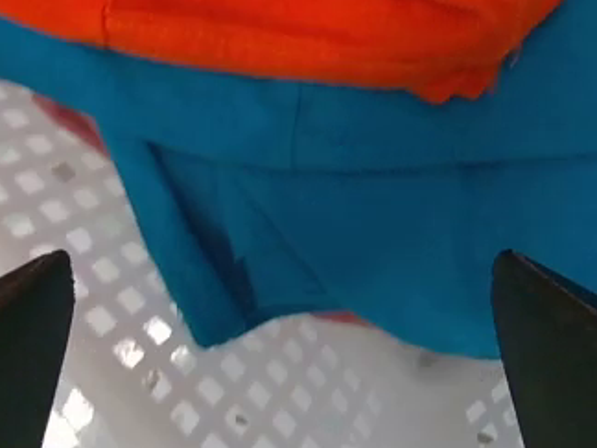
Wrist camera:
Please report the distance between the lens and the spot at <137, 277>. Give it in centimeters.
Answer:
About 19.3 cm
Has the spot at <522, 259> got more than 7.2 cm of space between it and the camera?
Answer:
Yes
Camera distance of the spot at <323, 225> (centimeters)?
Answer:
About 18.5 cm
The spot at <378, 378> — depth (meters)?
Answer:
About 0.245 m
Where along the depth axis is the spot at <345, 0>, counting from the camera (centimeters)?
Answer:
About 17.6 cm
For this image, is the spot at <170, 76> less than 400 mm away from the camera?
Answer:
Yes
